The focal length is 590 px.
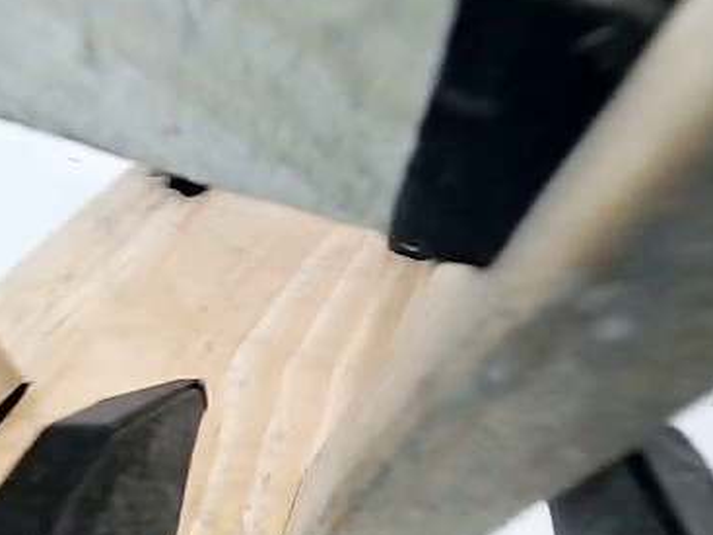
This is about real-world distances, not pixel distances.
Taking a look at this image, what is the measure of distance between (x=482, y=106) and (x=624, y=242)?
15 mm

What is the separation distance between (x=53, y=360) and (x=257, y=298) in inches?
2.46

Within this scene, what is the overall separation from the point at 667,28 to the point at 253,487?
0.13 m

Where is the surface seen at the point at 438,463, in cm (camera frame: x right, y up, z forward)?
(0.9, -2.2, 6.4)

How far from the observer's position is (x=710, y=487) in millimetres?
60

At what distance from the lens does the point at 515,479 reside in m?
0.07

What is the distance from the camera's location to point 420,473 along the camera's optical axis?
2.58 inches

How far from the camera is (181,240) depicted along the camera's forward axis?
0.21 meters

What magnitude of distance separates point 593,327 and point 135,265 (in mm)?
172

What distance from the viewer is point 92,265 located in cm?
19.0

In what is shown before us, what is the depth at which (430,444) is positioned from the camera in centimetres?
6.2

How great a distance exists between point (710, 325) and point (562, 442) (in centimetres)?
1.8

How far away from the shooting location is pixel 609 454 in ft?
0.20

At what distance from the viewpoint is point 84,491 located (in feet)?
0.19

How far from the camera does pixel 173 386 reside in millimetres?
86

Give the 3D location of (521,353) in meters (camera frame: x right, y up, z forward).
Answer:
(0.015, -0.008, 0.053)

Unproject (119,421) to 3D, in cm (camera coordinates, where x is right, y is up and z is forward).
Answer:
(-2.9, -1.9, 6.9)

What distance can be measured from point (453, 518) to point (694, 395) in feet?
0.11
